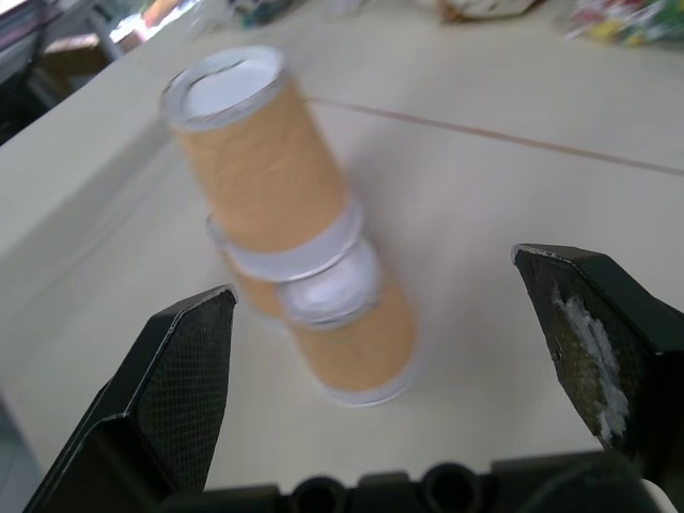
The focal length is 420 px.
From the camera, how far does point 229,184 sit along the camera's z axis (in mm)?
146

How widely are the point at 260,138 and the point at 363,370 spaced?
0.379 ft

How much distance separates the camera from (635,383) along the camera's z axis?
0.061m

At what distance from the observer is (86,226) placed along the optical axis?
1.359ft

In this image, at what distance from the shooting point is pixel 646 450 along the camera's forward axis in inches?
2.41

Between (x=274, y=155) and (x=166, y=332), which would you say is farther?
(x=274, y=155)

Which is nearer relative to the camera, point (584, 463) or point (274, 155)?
point (584, 463)

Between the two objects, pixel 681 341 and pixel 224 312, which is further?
pixel 224 312

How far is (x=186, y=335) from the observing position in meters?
0.076

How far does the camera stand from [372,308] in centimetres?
17.9

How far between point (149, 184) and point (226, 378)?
39.7 cm

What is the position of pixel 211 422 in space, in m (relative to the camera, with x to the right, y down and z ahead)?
(-0.024, 0.031, 0.079)

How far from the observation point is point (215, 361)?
8.6 centimetres

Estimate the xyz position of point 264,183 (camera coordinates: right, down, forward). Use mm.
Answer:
(-25, -25, 145)

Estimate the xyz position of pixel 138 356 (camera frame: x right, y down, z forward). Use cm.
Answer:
(-3.2, 1.6, 6.7)

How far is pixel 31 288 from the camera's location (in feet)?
1.226

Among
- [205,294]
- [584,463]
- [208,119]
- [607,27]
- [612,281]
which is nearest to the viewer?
[584,463]

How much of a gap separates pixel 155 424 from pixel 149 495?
0.038 ft

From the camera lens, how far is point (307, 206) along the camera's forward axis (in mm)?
156

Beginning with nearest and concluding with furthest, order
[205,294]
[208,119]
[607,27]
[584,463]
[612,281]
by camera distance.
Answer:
[584,463]
[612,281]
[205,294]
[208,119]
[607,27]

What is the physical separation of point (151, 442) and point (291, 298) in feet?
0.363

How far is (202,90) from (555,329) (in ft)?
0.428

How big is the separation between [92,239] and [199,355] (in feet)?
1.250
